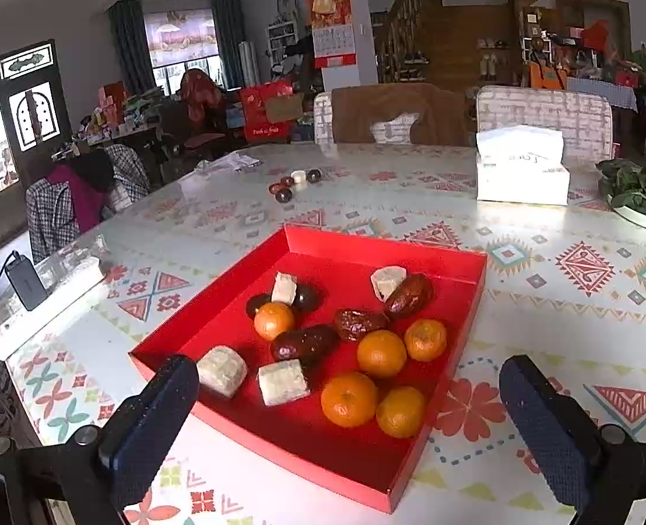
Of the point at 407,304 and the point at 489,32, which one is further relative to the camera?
the point at 489,32

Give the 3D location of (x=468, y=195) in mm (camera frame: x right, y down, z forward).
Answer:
(210, -97, 485)

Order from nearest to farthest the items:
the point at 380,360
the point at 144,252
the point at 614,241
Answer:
the point at 380,360 → the point at 614,241 → the point at 144,252

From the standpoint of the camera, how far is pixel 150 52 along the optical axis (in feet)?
14.118

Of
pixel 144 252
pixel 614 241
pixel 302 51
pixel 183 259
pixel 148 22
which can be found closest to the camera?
pixel 614 241

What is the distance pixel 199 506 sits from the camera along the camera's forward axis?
17.5cm

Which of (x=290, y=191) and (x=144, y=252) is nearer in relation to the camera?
(x=144, y=252)

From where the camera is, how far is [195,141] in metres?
3.155

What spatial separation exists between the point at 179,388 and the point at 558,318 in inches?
11.35

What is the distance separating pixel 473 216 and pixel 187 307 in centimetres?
35.2

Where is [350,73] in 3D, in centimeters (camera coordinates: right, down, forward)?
(18.0, -137.7, 236.4)

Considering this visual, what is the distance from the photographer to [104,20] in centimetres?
351.6

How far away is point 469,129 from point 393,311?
793mm

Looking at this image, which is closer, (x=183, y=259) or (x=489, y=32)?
(x=183, y=259)

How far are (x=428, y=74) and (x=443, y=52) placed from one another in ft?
1.047

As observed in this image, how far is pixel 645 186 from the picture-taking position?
33.1 cm

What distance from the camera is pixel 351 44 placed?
2234 millimetres

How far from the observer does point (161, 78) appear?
457.4cm

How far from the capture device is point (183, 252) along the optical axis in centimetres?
47.5

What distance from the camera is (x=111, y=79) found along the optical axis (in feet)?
12.900

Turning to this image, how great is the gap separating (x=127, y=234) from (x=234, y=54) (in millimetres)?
6343

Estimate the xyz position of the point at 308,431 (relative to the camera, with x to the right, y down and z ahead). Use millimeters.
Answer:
(-11, 109, 215)

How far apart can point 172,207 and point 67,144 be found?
4507 millimetres
